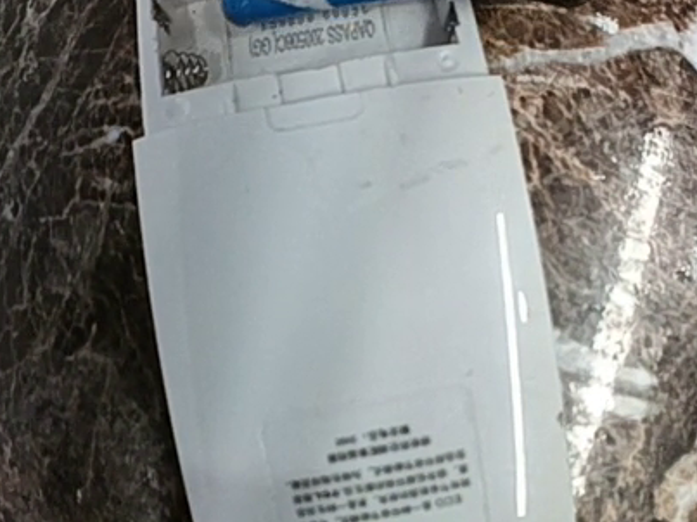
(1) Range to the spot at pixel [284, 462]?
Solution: From the lens, the spot at pixel [284, 462] is about 76 mm away.
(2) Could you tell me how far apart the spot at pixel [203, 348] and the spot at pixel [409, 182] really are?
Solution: The estimated distance from the spot at pixel [409, 182] to the spot at pixel [203, 348] is 35 mm.
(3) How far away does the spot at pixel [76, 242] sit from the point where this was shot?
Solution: The distance between the camera and the spot at pixel [76, 242] comes out to 98 mm.
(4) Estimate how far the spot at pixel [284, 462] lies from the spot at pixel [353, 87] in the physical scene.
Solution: As the crow flies, the spot at pixel [353, 87] to the spot at pixel [284, 462] is 52 mm.
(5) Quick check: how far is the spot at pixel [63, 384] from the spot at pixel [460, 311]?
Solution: The distance of the spot at pixel [63, 384] from the spot at pixel [460, 311] is about 70 mm.
